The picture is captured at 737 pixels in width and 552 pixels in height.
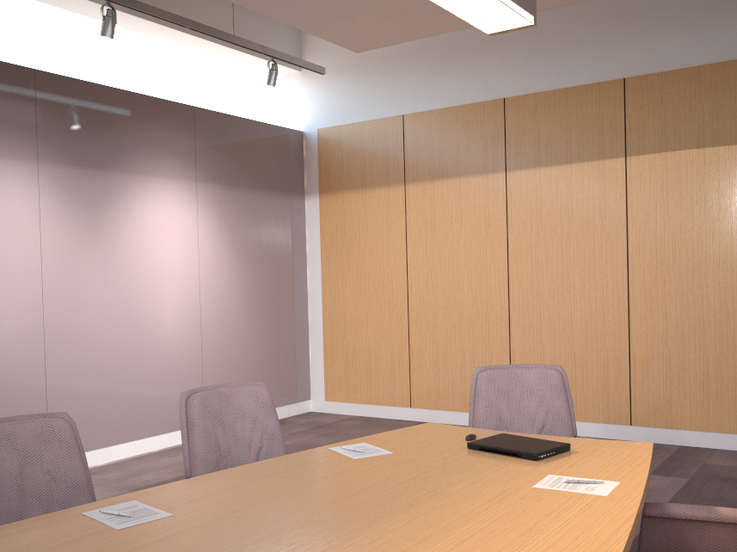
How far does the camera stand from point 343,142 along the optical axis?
8.00m

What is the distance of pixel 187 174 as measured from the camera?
694 cm

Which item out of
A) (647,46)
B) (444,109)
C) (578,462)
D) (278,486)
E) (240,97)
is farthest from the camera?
(240,97)

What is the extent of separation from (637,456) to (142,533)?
5.59ft

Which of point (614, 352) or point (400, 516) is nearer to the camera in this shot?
point (400, 516)

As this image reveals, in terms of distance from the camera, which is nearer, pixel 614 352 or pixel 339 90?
pixel 614 352

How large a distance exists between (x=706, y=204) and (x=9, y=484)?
532 cm

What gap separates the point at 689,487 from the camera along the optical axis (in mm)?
4890

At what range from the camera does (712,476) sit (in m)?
5.14

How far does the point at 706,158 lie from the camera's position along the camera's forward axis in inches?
236

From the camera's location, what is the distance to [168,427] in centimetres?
667

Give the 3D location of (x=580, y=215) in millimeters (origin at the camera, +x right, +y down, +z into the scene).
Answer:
(1830, -524, 6570)

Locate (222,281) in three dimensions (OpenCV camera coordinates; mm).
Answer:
(-1382, 54, 7256)

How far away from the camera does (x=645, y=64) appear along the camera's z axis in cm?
626

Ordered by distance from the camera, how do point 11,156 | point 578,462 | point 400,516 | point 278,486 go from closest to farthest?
point 400,516 < point 278,486 < point 578,462 < point 11,156

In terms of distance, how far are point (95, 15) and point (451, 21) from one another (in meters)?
3.21

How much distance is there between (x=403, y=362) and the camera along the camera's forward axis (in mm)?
7603

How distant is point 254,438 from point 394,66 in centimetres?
512

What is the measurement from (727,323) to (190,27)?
457 centimetres

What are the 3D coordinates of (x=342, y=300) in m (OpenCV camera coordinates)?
(-0.27, 0.26, 8.02)

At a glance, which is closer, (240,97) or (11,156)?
(11,156)

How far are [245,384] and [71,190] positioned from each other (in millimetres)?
3184

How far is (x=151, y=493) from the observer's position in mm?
2415
